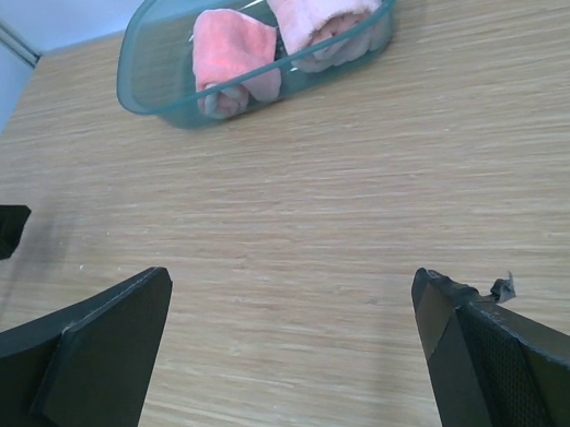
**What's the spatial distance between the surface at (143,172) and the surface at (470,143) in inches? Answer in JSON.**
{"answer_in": 15.7}

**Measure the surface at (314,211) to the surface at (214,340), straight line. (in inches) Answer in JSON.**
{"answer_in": 6.3}

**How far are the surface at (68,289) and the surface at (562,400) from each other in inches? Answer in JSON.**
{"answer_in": 22.2}

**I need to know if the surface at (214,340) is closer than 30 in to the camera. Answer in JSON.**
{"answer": true}

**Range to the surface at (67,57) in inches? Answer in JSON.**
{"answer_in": 32.1}

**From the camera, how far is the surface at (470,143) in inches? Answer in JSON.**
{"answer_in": 15.5}

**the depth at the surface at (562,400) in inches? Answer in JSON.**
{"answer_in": 2.5}

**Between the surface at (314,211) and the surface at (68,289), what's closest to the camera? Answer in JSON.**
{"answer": "surface at (314,211)"}

